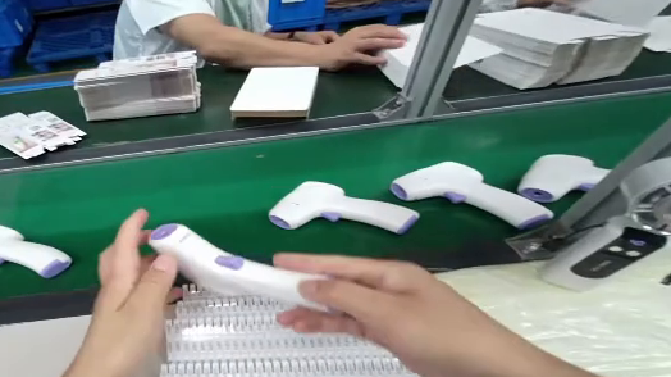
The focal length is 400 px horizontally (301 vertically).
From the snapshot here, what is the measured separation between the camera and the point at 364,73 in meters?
0.91

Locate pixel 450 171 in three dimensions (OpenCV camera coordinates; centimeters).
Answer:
(12.2, -2.1, 53.6)

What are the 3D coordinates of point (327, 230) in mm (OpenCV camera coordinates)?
(-12, 67, 492)

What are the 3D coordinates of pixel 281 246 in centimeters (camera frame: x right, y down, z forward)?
(-6.5, 9.5, 49.2)

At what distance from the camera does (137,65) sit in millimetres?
633

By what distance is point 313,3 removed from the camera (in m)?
2.83

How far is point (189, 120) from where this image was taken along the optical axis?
669mm

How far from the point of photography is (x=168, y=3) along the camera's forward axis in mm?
801

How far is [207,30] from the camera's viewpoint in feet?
2.62

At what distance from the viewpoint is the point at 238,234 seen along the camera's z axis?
1.725 ft

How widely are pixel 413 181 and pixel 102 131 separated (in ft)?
1.61

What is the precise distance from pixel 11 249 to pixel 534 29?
85.7 centimetres

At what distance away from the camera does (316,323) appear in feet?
0.87

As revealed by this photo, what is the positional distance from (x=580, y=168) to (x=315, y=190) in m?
0.30

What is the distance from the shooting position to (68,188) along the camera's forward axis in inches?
19.47
